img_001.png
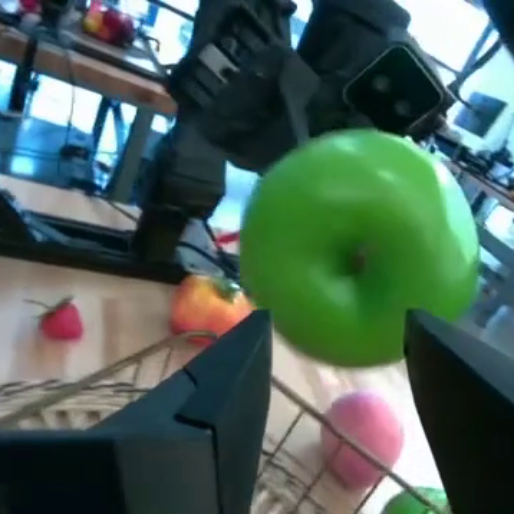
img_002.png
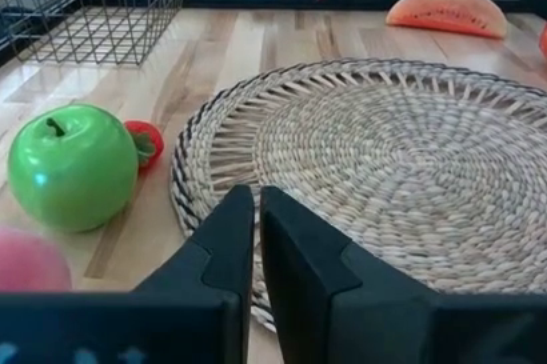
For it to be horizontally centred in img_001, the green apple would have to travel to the left.
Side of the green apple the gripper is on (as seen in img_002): right
